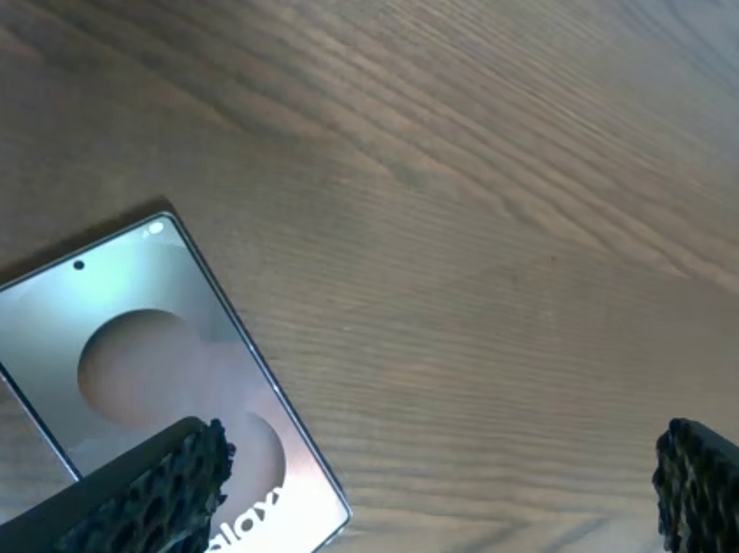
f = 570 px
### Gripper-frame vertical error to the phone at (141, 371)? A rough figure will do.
Down: 7 cm

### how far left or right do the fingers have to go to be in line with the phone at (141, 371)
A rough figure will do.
Left: 12 cm

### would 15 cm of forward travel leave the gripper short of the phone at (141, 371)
No

